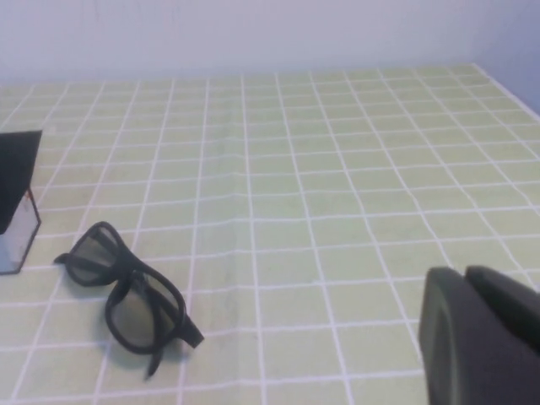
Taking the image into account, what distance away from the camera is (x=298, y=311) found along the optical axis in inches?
13.64

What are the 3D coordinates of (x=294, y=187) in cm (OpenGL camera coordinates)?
(3.0, 2.0, -48.4)

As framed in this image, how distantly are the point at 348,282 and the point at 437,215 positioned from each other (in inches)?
4.88

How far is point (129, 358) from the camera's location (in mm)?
316

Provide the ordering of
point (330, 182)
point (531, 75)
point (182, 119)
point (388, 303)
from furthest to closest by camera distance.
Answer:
1. point (531, 75)
2. point (182, 119)
3. point (330, 182)
4. point (388, 303)

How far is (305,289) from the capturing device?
1.198 feet

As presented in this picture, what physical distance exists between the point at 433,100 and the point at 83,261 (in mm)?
485

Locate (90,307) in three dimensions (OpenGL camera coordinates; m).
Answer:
(-0.119, -0.069, -0.354)

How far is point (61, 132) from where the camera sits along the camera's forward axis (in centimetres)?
59.5

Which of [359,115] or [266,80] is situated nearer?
[359,115]

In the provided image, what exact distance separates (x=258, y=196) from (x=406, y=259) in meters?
0.149

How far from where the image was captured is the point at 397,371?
0.304 metres

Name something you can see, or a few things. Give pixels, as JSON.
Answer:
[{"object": "glasses", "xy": [127, 291]}]

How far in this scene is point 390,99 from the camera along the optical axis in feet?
2.196

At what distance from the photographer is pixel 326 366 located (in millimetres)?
308

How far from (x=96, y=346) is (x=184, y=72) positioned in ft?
1.682

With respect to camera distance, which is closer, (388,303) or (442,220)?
(388,303)

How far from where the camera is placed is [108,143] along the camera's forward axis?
57.1 cm
